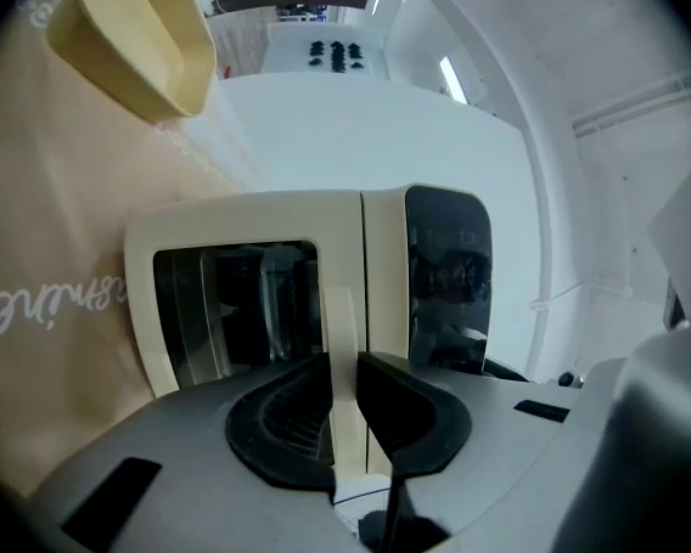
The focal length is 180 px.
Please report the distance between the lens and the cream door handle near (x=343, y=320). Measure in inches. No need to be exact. 4
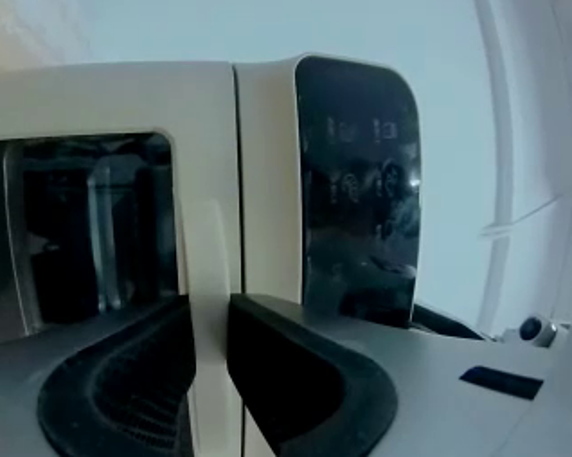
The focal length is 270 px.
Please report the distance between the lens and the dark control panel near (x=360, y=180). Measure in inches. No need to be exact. 5
